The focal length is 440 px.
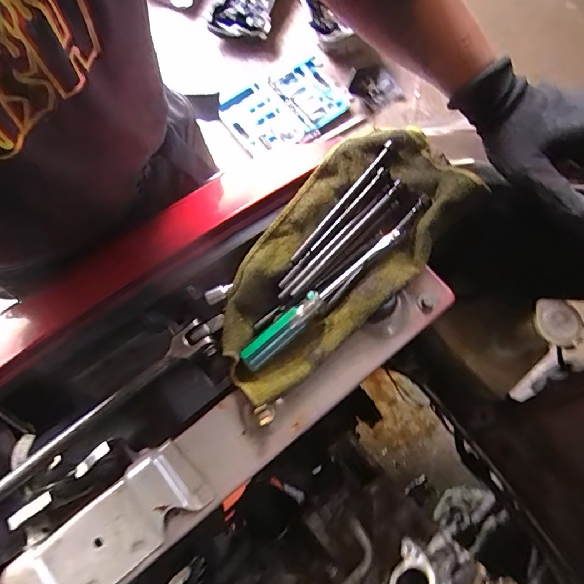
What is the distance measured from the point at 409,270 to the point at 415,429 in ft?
3.273

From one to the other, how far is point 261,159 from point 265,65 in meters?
0.360

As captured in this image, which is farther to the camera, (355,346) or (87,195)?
(355,346)

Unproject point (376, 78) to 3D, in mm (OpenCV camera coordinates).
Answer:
(293, -739, 1527)

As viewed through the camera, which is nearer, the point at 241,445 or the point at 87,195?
the point at 87,195

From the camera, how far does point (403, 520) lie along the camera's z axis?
1.871ft

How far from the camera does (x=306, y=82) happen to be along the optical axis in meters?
1.525

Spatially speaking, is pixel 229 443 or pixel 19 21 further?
pixel 229 443

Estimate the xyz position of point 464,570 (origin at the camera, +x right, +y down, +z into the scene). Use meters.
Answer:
(0.174, 0.281, 0.445)

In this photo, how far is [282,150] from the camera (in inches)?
58.03

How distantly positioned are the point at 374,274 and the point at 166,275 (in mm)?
206

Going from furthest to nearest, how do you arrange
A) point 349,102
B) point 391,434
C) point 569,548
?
point 349,102
point 391,434
point 569,548

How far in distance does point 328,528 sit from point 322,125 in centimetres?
125.6

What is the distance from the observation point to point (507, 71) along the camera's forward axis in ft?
1.192

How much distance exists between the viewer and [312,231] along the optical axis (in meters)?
0.414

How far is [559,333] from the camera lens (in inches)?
16.45

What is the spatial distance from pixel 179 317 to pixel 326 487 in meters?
0.400

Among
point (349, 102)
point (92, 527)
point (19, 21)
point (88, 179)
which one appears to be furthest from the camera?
point (349, 102)

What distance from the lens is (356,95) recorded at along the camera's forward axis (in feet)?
4.960

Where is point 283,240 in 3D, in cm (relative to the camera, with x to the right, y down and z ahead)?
(-0.8, -4.8, 41.5)

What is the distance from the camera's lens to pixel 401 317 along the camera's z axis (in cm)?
41.2

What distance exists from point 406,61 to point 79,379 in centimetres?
41.7

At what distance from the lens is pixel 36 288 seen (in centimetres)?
46.1
